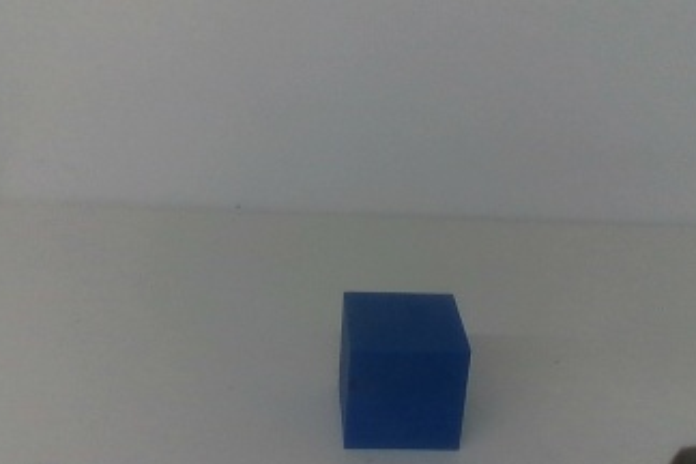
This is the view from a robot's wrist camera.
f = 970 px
I'm about to grab the blue cube seen at (402,353). How wide is it? 51 mm.
How far does the camera sit from the blue cube seen at (402,353)? 386 mm.
